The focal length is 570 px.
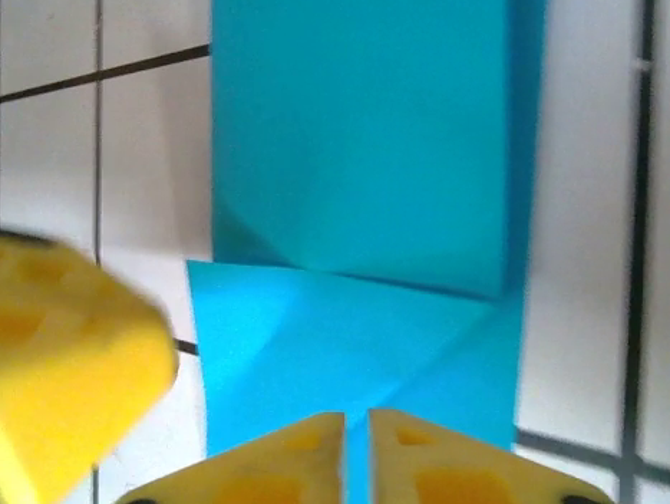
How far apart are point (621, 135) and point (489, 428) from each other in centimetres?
6.9

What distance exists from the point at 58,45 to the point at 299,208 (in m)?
0.163

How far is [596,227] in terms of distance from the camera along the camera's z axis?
4.41 inches

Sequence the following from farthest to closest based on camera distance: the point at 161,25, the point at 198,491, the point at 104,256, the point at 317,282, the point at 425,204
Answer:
the point at 104,256, the point at 161,25, the point at 317,282, the point at 425,204, the point at 198,491

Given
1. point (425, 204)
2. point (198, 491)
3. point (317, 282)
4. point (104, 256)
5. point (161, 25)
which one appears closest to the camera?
point (198, 491)

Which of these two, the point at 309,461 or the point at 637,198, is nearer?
the point at 309,461

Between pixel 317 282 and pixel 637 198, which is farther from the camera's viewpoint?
pixel 317 282

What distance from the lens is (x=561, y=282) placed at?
0.384ft

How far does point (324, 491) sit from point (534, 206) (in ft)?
0.257

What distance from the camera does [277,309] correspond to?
16.3cm

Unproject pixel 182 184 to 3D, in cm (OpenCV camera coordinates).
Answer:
(-5.2, -2.3, 19.5)

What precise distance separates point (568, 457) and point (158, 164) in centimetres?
16.0

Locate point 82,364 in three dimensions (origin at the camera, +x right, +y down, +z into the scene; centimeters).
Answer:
(-4.4, 2.0, 10.0)

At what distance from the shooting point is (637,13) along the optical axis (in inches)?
4.14

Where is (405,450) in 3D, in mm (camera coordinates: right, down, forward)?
(9, 26, 75)

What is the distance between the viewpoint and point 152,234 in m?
0.208

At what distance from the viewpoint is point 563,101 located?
0.115m

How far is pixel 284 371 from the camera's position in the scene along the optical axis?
0.164 meters

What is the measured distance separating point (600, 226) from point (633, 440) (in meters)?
0.042

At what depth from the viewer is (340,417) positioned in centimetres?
8.7

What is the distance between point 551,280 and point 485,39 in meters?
0.054

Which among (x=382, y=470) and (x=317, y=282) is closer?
(x=382, y=470)

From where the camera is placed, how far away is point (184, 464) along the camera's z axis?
20.2cm
